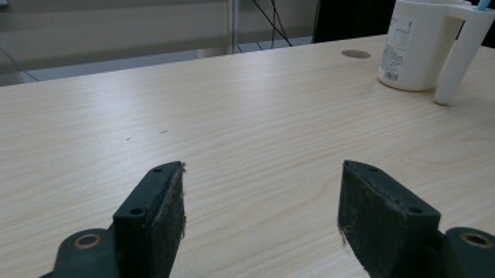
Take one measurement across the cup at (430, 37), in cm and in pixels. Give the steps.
True span ~ 9.2 cm
Endpoints: (391, 24), (474, 53)
Apparent span = sqrt((474 - 391)**2 + (53 - 24)**2) = 88 px
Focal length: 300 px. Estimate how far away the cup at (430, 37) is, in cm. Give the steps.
Distance from the camera = focal length * true span / apparent span = 300 * 9.2 / 88 = 31.4 cm
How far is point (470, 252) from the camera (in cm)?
6.1
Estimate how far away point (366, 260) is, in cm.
8.8
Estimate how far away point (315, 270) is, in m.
0.17
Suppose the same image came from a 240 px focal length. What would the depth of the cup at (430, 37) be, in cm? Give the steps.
Distance from the camera = focal length * true span / apparent span = 240 * 9.2 / 88 = 25.1 cm
